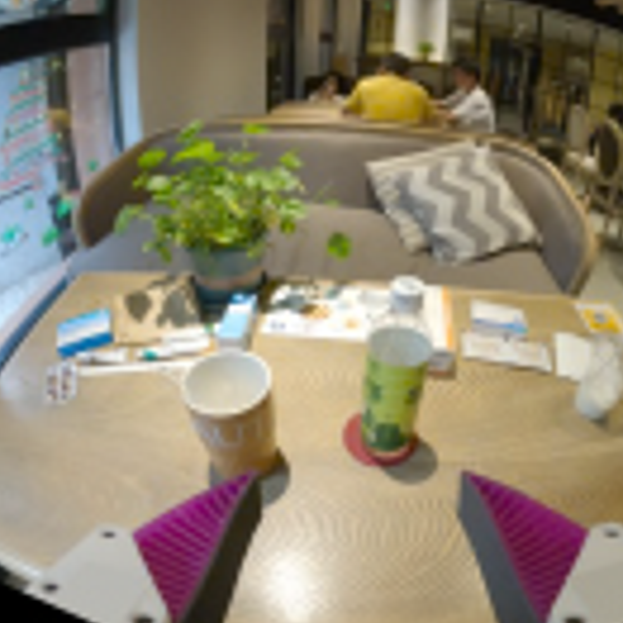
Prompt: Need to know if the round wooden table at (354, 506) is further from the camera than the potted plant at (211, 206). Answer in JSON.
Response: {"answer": false}

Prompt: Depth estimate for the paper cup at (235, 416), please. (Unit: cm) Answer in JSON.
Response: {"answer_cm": 36.0}

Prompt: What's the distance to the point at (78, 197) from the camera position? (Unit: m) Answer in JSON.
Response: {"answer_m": 1.340}

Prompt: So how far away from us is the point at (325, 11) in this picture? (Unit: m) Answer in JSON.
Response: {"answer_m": 4.428}

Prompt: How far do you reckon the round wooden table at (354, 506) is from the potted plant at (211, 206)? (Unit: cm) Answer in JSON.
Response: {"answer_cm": 45.6}

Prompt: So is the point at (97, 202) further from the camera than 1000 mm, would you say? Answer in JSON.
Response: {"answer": true}

